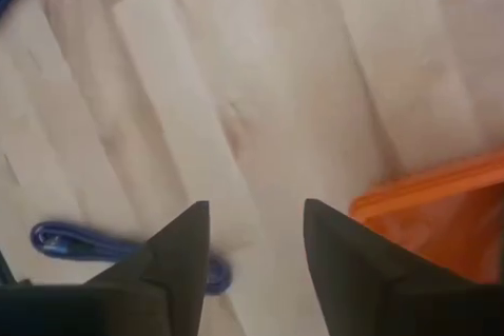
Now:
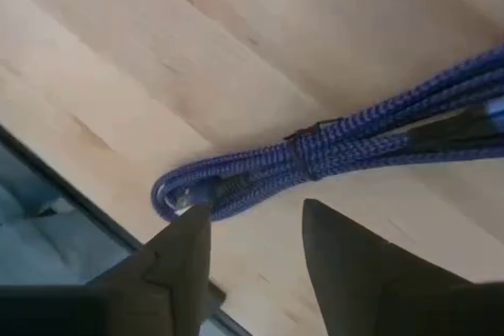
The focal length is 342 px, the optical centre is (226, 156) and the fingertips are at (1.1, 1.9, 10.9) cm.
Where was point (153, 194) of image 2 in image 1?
[33, 229]
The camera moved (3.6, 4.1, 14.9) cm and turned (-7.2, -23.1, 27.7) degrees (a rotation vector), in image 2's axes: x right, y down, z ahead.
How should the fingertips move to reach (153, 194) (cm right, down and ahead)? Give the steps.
Match in image 1: (33, 229)
Lens distortion: small
Without the rotation = (33, 229) rotated by (7.2, 23.1, -27.7) degrees = (224, 221)
Parallax in x = 224 - 153 = 71 px
Pixels from centre = 224 - 226 = -2 px
Depth = (focal length * move right - pixels from centre * move ahead) / parallax = (342 * 3.6 - (-2) * 14.9) / 71 = (1231.2 - (-29.8)) / 71 = 1261 / 71 = 17.8 cm
Right of the camera = (x - centre x) * depth / focal length = (153 - 226) * 17.8 / 342 = -3.8 cm
Down from the camera = (y - centre y) * depth / focal length = (194 - 156) * 17.8 / 342 = 2.0 cm
From the fingertips = (right, down, depth) - fingertips = (-3.8, 2.0, 17.8) - (1.1, 1.9, 10.9) = (-4.9, 0.1, 6.9) cm
Between the fingers? no
